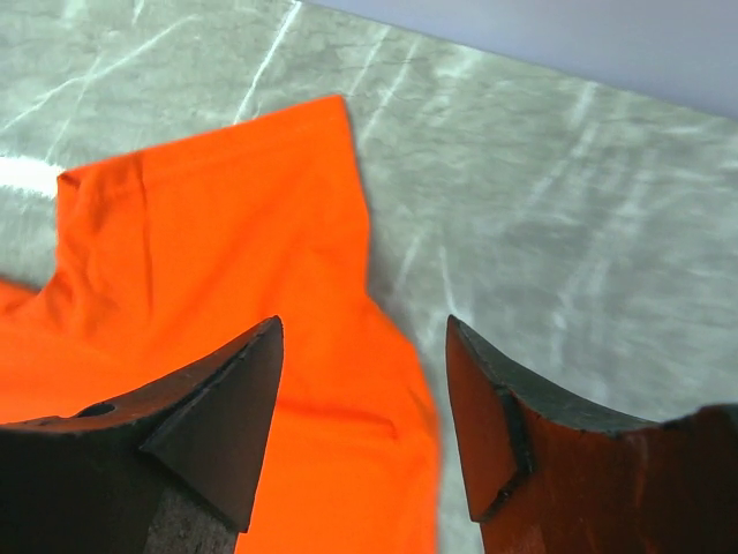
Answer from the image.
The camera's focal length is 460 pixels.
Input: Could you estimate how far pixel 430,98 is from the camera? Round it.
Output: 24 cm
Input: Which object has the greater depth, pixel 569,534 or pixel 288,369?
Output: Pixel 288,369
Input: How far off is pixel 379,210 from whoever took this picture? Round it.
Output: 24 cm
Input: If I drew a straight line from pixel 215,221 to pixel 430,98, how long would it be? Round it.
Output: 13 cm
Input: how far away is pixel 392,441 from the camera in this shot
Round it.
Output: 26 cm
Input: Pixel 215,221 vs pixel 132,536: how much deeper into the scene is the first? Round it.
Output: 17 cm
